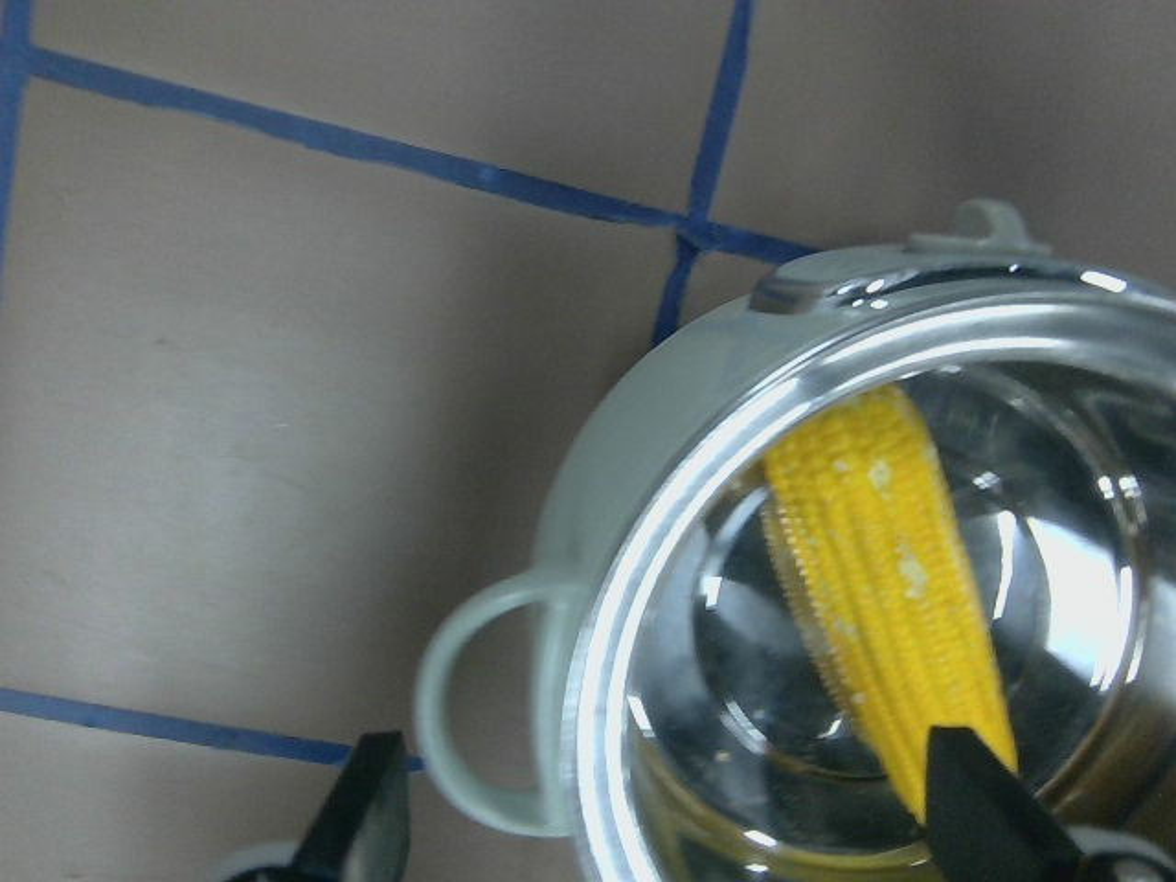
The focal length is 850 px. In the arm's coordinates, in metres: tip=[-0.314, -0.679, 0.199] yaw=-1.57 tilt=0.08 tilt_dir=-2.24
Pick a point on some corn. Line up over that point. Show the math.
Corn: at (859, 524)
Spot straight below the gripper: (628, 628)
Error right in the image ≈ 0.080 m
Error up in the image ≈ 0.011 m
Image right, in the arm's axes = (cos(yaw), sin(yaw)) = (cos(-1.57), sin(-1.57)) = (0.001, -1.000)
Image up, in the arm's axes = (-sin(yaw), cos(yaw)) = (1.000, 0.001)
Move = error right × image right + error up × image up = 0.080 × (0.001, -1.000) + 0.011 × (1.000, 0.001) = (0.011, -0.080) m
New position = tip + move = (-0.314, -0.679) + (0.011, -0.080) = (-0.303, -0.759) m
Distance to move = √(0.011² + (-0.080)²) = 0.081 m
Already lined up (within 0.02 m)? 0.081 ≥ 0.02, so no
